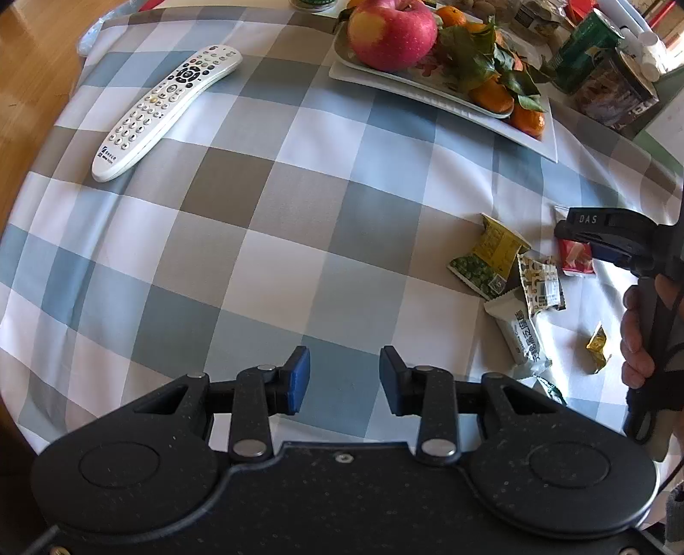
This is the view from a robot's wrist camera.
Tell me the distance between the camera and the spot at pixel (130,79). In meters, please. Looks like 0.258 metres.
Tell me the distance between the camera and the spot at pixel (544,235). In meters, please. Looks like 0.267 metres.
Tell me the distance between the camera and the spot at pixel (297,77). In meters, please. Looks like 0.272 metres.
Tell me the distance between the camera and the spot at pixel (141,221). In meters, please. Looks like 0.230 metres.
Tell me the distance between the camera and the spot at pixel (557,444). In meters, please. Looks like 0.052 metres.
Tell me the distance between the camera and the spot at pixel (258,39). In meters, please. Looks like 0.279 metres.
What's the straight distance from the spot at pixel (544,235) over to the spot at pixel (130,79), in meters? ~0.483 metres
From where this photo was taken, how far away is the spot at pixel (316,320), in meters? Around 0.231 metres.
